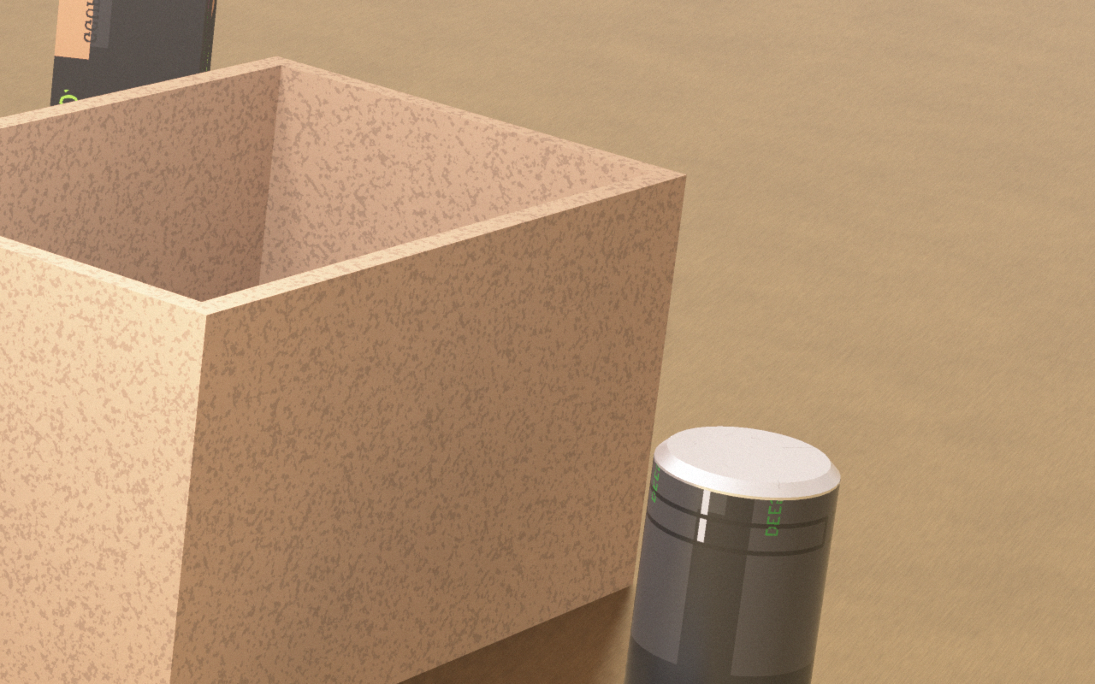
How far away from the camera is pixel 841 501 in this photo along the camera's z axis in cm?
194.9

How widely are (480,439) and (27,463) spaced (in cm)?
19.0

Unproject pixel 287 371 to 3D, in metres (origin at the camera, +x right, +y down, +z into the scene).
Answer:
(-0.089, 0.010, 1.579)

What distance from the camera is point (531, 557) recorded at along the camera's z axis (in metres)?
1.751

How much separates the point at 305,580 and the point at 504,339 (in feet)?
0.426

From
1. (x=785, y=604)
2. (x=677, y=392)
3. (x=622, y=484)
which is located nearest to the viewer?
(x=785, y=604)

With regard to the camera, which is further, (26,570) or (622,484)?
(622,484)

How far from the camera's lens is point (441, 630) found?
1.710 meters

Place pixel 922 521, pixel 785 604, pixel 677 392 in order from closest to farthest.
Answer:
pixel 785 604, pixel 922 521, pixel 677 392

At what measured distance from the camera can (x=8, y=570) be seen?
5.253 ft

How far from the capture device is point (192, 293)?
1.851m

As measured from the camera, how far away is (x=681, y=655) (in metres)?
1.601

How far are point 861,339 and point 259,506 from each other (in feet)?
2.117

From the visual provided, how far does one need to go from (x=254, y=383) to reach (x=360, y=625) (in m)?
0.136

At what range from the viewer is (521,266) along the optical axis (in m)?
1.688

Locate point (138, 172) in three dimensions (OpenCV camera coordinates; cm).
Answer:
(-16.1, -6.7, 179.9)

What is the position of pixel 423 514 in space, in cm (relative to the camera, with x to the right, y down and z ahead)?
(-4.6, 6.3, 167.7)

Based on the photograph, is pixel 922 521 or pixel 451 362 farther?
pixel 922 521

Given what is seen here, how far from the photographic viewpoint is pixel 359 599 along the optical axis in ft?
5.434

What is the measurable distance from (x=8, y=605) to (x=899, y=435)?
562 millimetres

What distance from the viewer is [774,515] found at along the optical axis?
5.191ft

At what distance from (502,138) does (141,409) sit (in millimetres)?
298
